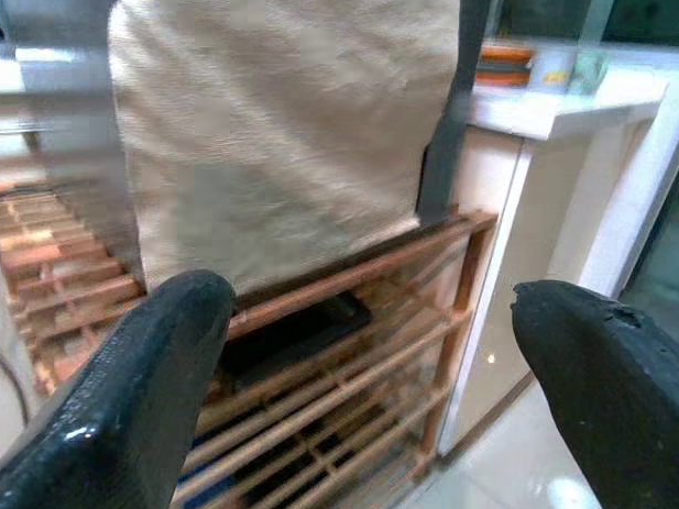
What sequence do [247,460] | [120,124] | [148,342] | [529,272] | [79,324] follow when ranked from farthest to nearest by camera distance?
[529,272] > [247,460] > [79,324] > [120,124] > [148,342]

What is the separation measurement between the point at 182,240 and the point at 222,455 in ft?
0.919

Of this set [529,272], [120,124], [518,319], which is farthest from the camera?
[529,272]

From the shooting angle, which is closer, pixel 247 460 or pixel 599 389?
pixel 599 389

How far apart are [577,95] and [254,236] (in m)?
0.819

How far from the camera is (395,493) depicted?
0.887m

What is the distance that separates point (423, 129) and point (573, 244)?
2.024 feet

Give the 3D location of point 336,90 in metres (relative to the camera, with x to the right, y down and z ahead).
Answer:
(-0.003, -0.138, 0.371)

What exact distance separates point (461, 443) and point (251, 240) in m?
0.820

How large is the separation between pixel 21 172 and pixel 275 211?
516mm

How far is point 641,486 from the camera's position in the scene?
0.067 m

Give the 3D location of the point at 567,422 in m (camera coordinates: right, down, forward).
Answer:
(0.043, 0.032, 0.084)

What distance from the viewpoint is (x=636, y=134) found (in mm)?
909

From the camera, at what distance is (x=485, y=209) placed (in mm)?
696

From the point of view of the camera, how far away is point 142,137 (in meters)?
0.296

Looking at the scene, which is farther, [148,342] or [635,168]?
[635,168]

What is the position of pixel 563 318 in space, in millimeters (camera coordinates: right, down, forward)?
(41, 12, 82)

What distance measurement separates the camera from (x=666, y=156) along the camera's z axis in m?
0.909

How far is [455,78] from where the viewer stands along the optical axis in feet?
1.577

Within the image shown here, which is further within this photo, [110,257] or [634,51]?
[634,51]

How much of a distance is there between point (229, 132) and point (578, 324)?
0.971 ft

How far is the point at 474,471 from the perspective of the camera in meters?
0.948

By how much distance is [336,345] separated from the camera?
65.1 cm
